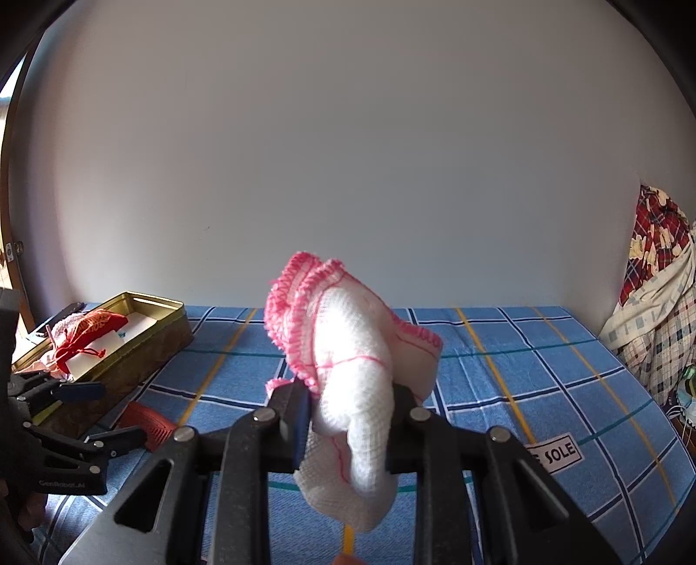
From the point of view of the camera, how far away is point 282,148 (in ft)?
1.038

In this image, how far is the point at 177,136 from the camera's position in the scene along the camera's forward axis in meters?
0.305

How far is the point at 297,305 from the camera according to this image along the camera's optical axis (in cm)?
11.0

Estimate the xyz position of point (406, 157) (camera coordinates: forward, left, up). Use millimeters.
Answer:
(313, -89, 187)

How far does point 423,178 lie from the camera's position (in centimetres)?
32.3

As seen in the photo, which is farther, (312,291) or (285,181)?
(285,181)

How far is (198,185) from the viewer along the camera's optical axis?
0.339 m

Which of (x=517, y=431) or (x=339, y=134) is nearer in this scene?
(x=517, y=431)

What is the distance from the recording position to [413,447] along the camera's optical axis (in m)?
0.070

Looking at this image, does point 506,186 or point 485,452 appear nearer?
point 485,452

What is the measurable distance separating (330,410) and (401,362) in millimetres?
35

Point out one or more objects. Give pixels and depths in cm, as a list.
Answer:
- blue plaid bedspread (522, 361): 26.0 cm
- gold tin (168, 324): 26.5 cm

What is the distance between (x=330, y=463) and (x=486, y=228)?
0.373 meters

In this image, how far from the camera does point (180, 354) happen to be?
0.956 ft

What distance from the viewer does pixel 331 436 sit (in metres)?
0.090

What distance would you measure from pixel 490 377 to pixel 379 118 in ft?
1.127

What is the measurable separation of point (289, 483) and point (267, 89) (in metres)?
0.446

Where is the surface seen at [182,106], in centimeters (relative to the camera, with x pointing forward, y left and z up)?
(28.3, 25.0, 30.2)
